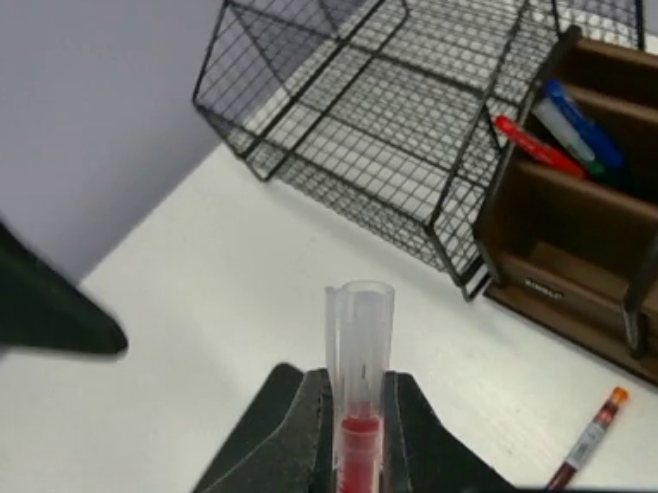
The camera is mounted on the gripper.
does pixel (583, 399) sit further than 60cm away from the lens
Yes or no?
No.
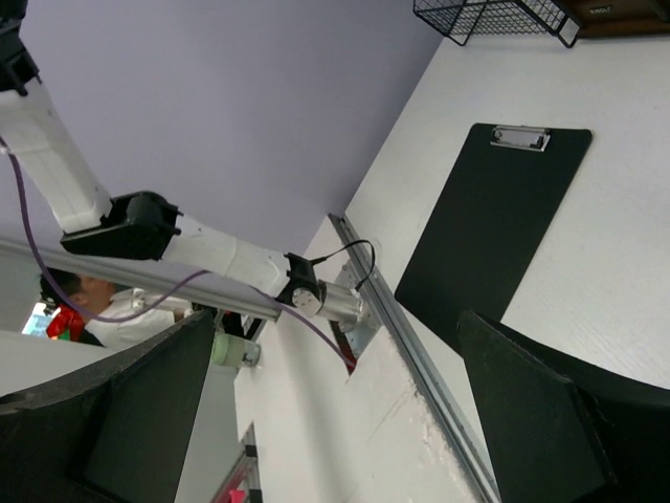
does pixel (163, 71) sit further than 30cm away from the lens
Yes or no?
Yes.
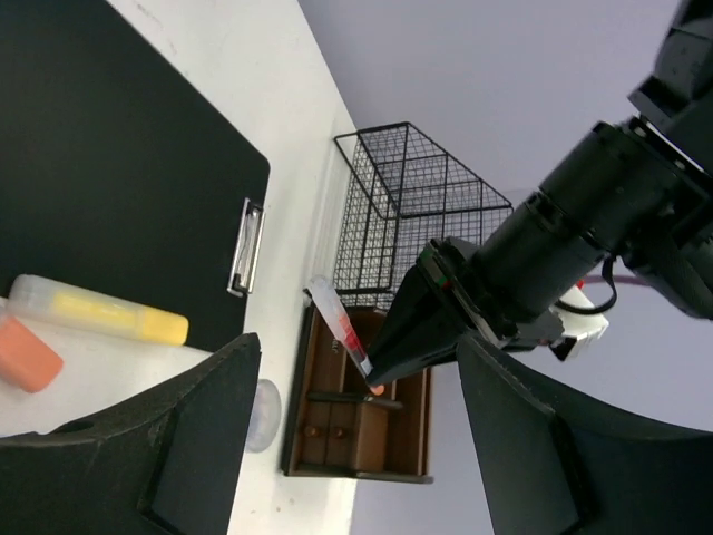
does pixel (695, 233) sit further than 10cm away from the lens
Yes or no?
Yes.
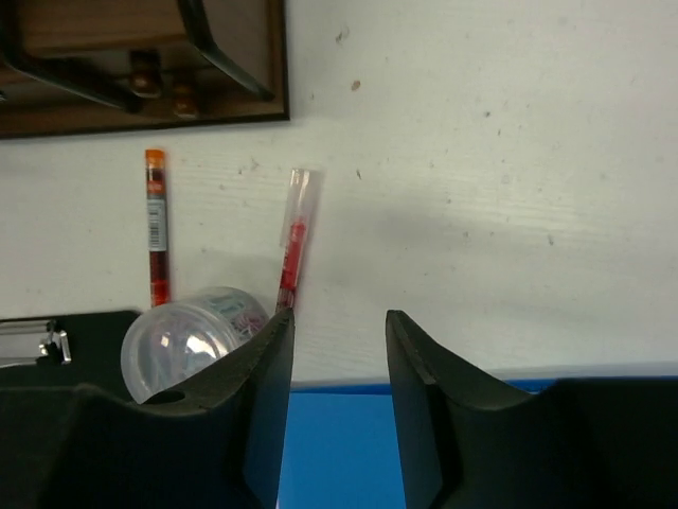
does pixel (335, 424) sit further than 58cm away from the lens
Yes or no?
No.
